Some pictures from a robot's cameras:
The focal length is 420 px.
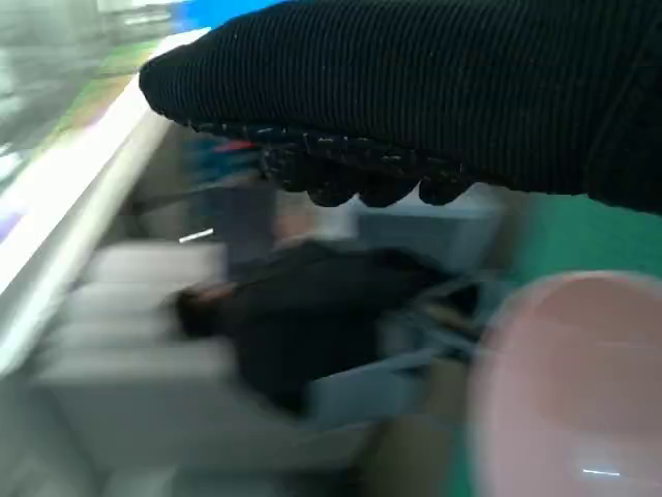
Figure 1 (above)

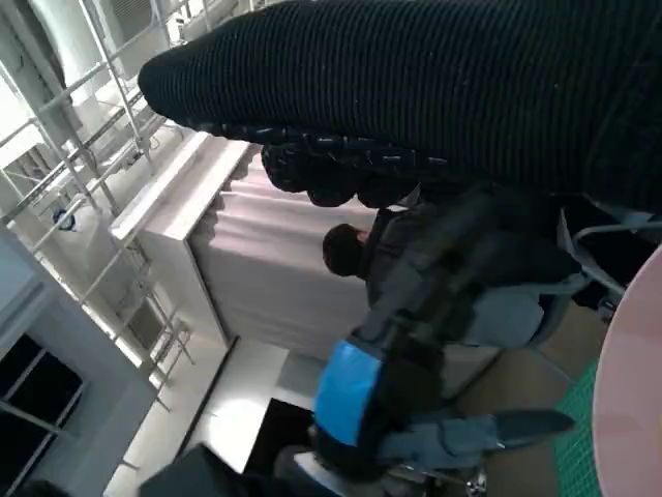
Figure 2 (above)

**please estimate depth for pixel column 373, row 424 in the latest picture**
7.8 inches

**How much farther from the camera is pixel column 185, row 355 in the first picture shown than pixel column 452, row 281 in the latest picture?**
44.0 inches

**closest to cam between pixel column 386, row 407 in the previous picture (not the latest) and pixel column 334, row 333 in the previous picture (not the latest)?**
Pixel column 334, row 333 in the previous picture (not the latest)

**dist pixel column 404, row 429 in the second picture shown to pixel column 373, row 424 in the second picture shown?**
0.7 inches

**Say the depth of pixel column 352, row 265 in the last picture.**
51.9 inches

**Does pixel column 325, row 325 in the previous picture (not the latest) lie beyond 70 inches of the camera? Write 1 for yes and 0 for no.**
0

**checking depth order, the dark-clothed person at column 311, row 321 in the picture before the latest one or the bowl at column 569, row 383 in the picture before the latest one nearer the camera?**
The bowl

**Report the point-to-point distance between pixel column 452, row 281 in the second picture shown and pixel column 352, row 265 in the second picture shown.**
44.2 inches

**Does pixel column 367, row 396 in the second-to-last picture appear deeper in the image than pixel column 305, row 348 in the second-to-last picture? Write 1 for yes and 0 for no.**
1

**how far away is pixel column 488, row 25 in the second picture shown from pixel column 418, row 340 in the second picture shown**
5.9 inches

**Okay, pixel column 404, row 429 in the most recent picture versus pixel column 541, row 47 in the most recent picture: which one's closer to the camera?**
Pixel column 541, row 47 in the most recent picture

